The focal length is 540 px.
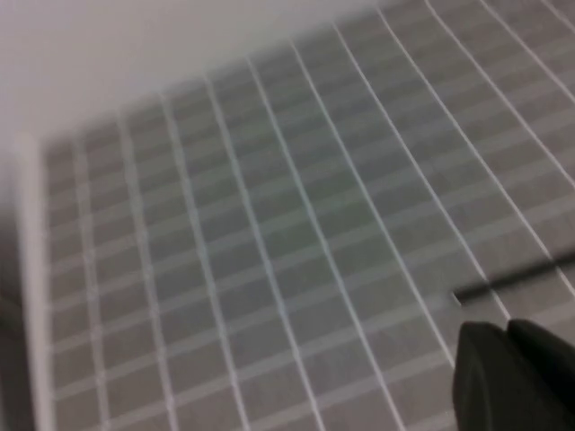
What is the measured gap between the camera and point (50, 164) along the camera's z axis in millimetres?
527

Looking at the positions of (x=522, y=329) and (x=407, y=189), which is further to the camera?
(x=407, y=189)

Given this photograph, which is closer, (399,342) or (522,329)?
(522,329)

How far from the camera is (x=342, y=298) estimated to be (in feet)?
1.354

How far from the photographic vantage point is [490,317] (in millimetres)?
387

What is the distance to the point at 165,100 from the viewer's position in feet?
1.806

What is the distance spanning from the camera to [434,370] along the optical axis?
376mm

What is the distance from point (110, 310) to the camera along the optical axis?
436 mm

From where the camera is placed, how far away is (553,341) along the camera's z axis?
0.100 metres

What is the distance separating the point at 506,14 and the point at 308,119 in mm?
227

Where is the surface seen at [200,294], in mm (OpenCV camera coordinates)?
(-66, 57, 432)

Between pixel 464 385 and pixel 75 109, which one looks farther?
pixel 75 109

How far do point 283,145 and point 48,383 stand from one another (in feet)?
0.905

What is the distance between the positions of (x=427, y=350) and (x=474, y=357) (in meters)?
0.300

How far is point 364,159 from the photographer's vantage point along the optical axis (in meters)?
0.480

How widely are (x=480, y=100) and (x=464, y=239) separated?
0.484 ft

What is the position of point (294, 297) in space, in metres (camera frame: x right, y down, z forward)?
(0.008, 0.058, 0.419)

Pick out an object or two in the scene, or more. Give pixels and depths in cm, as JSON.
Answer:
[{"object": "pen", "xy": [516, 276], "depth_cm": 40.1}]
